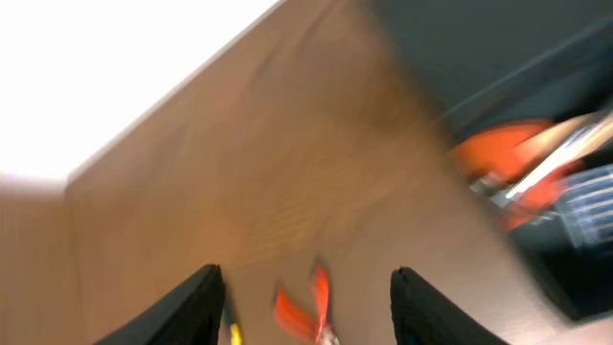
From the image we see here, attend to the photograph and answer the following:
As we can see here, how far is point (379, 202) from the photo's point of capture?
365mm

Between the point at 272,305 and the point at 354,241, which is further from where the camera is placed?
the point at 272,305

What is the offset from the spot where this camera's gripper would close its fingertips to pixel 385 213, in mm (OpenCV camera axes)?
(90, 13, 264)

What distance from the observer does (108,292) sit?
1.800 ft

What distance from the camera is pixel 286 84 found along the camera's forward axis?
1.456 ft

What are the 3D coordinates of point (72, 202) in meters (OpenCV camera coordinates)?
(-0.491, 0.062, 0.639)

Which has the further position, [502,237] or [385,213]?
[385,213]

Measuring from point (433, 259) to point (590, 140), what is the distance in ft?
0.582

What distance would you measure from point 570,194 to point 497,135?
0.261 ft

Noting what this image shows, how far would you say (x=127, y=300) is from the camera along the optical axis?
525 mm

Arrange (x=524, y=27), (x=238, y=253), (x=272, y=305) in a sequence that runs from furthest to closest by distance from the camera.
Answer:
(x=238, y=253) → (x=272, y=305) → (x=524, y=27)

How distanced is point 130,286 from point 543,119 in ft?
2.068

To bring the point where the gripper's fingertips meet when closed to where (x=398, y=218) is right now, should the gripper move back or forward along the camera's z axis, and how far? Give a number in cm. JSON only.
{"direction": "forward", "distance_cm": 25.7}

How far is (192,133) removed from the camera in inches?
20.22

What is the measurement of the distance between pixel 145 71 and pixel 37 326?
0.463 metres

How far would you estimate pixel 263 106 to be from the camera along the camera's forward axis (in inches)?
17.97

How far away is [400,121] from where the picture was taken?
0.366 meters

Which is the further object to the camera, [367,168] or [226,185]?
[226,185]

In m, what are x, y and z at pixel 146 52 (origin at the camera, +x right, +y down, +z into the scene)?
(-0.253, -0.188, 0.481)

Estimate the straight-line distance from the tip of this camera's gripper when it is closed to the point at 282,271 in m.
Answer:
0.327

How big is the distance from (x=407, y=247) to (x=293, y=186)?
0.532 ft

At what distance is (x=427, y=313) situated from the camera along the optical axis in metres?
0.067

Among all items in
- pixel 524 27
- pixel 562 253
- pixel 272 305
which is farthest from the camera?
pixel 272 305

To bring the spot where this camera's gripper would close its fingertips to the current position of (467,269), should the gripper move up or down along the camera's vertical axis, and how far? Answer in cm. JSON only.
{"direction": "down", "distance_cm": 6.5}

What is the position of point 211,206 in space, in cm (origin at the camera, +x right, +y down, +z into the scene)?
(-14.8, 5.1, 47.4)

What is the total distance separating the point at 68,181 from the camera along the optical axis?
655 millimetres

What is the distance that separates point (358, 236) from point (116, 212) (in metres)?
0.462
